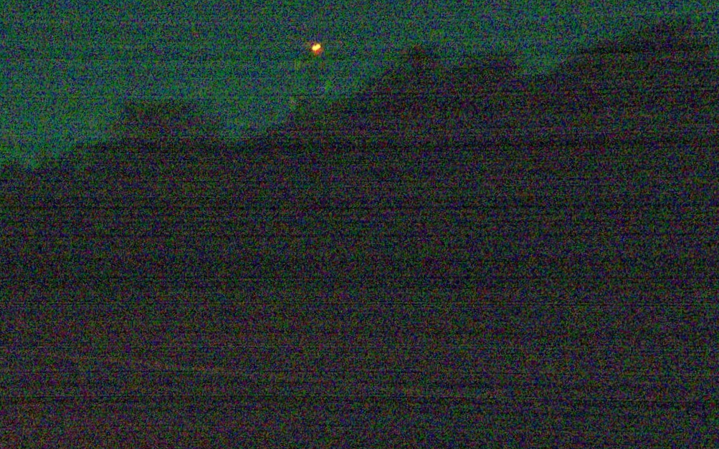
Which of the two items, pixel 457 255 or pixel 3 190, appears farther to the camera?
pixel 3 190

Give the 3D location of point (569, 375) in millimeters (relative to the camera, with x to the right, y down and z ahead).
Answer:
(2595, 1875, 9563)

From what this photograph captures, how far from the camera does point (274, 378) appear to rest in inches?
402

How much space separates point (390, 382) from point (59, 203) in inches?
1964

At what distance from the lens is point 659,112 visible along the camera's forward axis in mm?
35498

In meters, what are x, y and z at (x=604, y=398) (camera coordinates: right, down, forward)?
(2.75, 1.96, 8.73)

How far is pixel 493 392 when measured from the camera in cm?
919

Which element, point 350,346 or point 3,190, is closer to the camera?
point 350,346

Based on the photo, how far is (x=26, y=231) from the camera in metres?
56.6

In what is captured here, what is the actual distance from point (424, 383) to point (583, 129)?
1135 inches

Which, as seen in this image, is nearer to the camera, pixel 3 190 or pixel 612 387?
pixel 612 387

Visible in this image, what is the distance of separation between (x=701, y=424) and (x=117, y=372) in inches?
300

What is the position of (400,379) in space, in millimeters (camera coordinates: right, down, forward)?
(546, 2102, 10100)

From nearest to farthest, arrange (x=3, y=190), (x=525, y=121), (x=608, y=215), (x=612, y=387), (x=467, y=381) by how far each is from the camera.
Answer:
(x=612, y=387), (x=467, y=381), (x=608, y=215), (x=525, y=121), (x=3, y=190)

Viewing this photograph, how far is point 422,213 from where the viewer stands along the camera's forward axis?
39.6m

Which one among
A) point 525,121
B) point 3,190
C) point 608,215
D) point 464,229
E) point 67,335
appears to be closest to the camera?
point 67,335

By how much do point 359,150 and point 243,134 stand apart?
24.1 m

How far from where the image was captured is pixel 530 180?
45.0m

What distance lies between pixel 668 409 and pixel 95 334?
10933 millimetres

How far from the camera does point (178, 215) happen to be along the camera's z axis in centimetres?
4826

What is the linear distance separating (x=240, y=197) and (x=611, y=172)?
28536 millimetres

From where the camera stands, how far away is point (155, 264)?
56185mm

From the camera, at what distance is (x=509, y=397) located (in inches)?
341
